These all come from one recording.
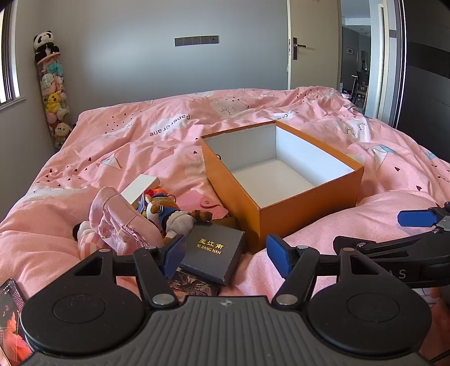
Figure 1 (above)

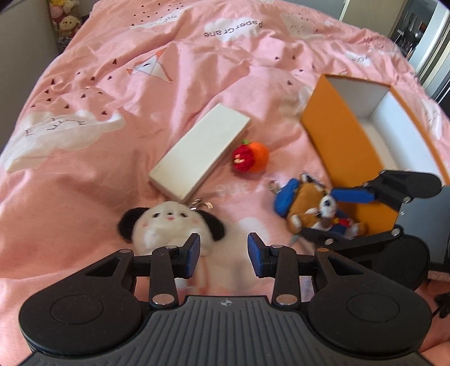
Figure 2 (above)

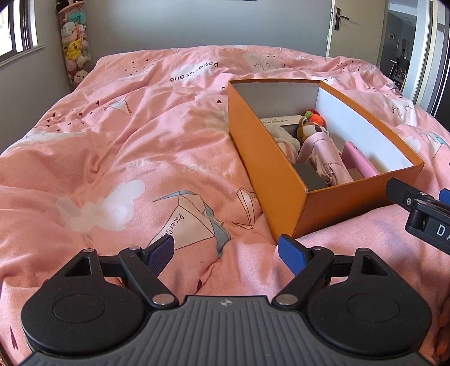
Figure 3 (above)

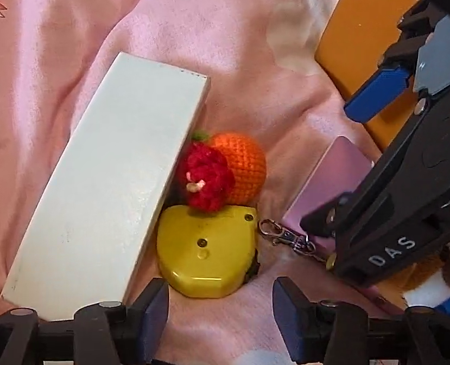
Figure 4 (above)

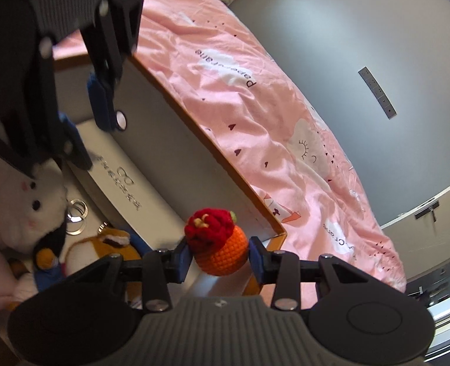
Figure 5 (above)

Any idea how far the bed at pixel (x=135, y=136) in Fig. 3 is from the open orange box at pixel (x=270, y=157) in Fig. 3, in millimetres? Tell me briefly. The distance is about 284 millimeters.
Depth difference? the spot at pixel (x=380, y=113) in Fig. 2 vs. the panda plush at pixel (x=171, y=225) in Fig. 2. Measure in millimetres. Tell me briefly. Depth difference is 173 millimeters.
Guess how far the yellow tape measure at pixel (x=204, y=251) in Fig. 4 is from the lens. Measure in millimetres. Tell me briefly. It's about 205 millimeters away.
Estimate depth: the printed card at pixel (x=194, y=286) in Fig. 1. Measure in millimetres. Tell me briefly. Roughly 241 millimeters.
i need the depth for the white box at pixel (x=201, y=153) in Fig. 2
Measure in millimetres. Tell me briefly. 265 millimeters or so.
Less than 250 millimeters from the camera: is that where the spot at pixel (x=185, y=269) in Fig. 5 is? Yes.
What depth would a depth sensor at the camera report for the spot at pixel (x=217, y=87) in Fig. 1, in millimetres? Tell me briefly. 2006 millimeters, roughly.
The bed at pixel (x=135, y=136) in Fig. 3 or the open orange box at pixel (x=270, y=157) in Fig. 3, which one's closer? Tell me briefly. The open orange box is closer.
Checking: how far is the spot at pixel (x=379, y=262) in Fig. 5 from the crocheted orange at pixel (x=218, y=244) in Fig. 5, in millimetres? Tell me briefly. Roughly 881 millimeters.
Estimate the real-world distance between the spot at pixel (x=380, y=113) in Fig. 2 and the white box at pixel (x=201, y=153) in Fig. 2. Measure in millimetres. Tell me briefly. Approximately 420 millimeters.
